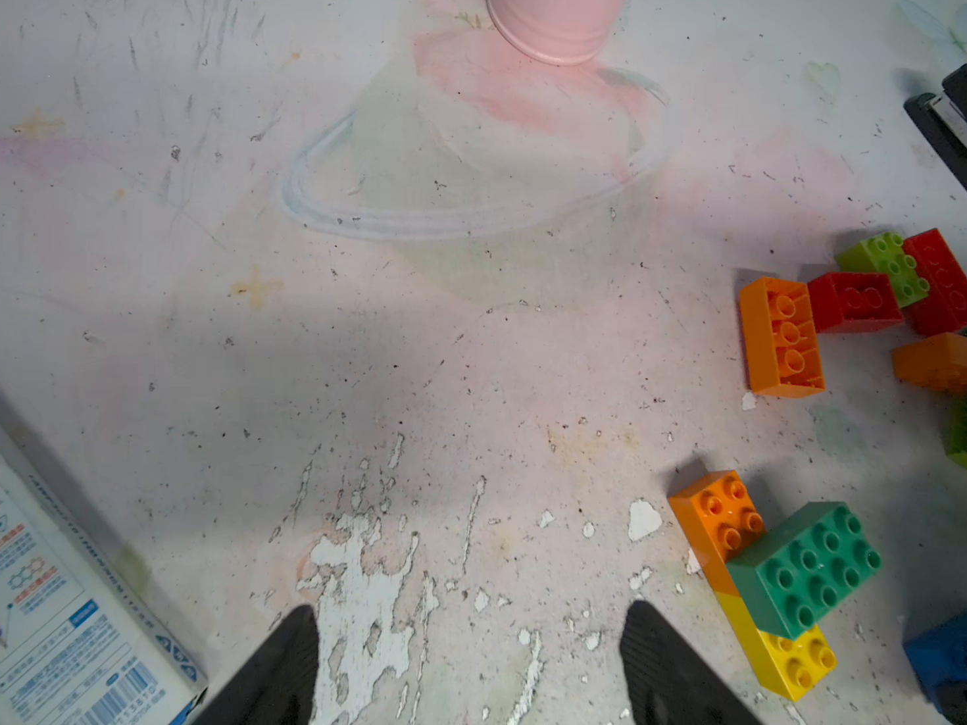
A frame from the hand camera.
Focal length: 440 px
Is the orange brick at x=719, y=520 leftward or rightward of the gripper?
Answer: right
What distance along the pointing axis separates the jaws from the green brick at x=803, y=567? Give it in cm.
Answer: 7.6
Does aligning the hand with the green brick at x=803, y=567 involve moving right? Answer yes or no.
Answer: Yes
I'd like the distance from the camera to the orange brick at x=719, y=520. Give it in cm.
Answer: 22.3
